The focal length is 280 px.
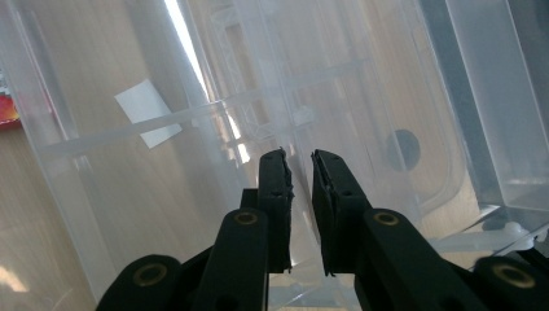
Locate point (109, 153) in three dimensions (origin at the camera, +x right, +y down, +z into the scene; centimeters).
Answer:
(-13.8, -0.1, 23.5)

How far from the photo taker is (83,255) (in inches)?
8.83

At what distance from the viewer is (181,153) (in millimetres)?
267

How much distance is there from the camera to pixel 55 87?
225 millimetres

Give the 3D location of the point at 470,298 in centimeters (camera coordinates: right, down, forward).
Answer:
(3.4, 2.5, 4.8)

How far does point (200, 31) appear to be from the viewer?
27.8cm

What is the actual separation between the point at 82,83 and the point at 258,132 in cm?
15.8

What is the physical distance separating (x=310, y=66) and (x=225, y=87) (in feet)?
0.32

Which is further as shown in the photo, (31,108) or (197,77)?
(197,77)

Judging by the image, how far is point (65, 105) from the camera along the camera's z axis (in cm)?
22.7

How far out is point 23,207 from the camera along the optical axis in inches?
8.41

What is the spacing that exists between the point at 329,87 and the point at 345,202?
261 millimetres

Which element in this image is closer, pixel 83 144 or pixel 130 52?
pixel 83 144

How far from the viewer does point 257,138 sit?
0.29 metres

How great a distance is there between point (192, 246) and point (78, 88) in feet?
0.54

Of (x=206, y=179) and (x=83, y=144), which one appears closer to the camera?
(x=83, y=144)

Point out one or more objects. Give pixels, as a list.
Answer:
- clear lid (361,78)

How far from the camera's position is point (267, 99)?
11.52 inches
